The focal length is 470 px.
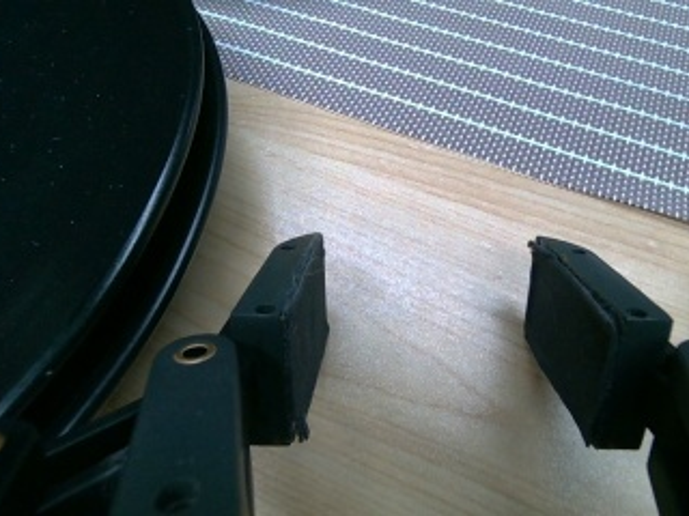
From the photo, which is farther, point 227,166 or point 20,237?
point 227,166

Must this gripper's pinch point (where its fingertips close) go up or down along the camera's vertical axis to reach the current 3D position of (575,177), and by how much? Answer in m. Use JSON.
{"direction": "up", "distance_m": 0.029}

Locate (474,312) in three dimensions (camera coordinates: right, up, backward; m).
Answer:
(0.031, -0.013, -0.109)

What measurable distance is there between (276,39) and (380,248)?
0.091m

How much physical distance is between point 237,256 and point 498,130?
0.274 feet

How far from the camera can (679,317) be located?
0.342ft

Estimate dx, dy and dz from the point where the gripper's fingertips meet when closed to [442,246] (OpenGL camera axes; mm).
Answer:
(6, 10, -8)

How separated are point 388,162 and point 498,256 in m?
0.042

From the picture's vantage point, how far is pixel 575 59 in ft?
0.491

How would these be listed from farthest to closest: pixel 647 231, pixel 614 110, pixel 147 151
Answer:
pixel 614 110
pixel 647 231
pixel 147 151

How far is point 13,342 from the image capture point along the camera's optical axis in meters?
0.082

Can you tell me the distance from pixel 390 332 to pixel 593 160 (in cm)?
7.9

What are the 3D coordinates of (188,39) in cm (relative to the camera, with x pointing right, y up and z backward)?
(-3.4, 4.9, -10.7)

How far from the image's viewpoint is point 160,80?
10.6 centimetres

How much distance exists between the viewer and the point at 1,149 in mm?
118

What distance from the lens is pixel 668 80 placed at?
14.2 cm

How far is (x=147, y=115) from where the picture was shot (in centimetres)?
10.3

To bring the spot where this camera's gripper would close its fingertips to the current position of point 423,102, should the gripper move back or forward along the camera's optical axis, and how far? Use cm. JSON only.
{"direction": "forward", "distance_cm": 3.3}

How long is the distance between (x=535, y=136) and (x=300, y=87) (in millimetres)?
75

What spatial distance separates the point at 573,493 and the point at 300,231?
0.086 meters

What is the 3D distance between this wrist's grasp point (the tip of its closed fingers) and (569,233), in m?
0.042

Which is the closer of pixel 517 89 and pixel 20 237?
pixel 20 237

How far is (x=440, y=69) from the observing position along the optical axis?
0.495ft

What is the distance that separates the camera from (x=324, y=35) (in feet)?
0.534

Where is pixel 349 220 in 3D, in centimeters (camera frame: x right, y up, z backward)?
(0.2, 1.0, -12.5)

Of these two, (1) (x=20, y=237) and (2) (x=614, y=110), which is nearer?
(1) (x=20, y=237)

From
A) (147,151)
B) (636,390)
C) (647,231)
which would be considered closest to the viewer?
(636,390)
